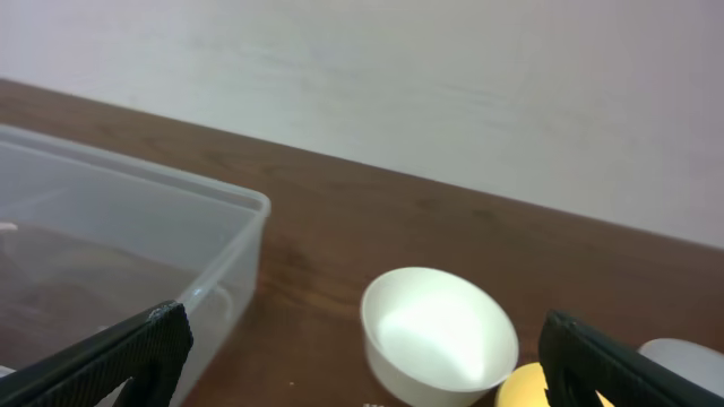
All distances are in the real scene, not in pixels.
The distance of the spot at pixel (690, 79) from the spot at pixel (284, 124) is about 57.3 centimetres.
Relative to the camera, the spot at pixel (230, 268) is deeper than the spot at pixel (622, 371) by 16.1 centimetres.
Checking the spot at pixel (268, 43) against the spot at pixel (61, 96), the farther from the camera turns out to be the spot at pixel (61, 96).
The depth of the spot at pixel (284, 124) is 61.0 centimetres.
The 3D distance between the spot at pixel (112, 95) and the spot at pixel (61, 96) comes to 10.7 centimetres.
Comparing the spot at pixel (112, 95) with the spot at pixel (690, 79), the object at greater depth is the spot at pixel (112, 95).
